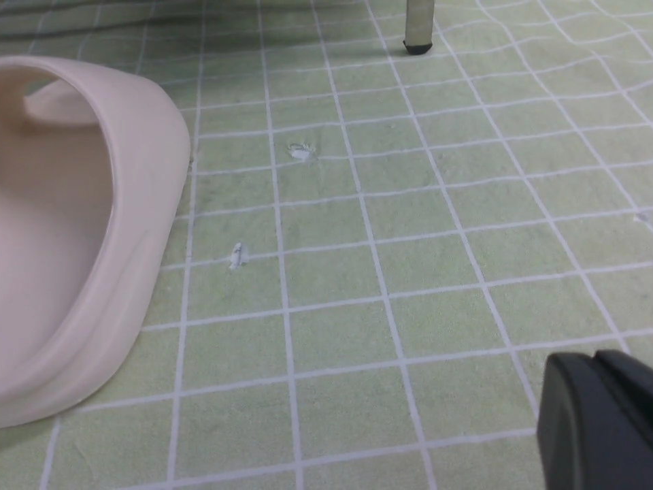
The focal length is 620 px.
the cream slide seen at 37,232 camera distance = 31.4 centimetres
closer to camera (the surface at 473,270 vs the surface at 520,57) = The surface at 473,270
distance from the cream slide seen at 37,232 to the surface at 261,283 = 11.7 centimetres
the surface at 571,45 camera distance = 46.4 centimetres
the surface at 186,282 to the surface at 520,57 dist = 30.2 centimetres
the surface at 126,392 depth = 26.4 centimetres
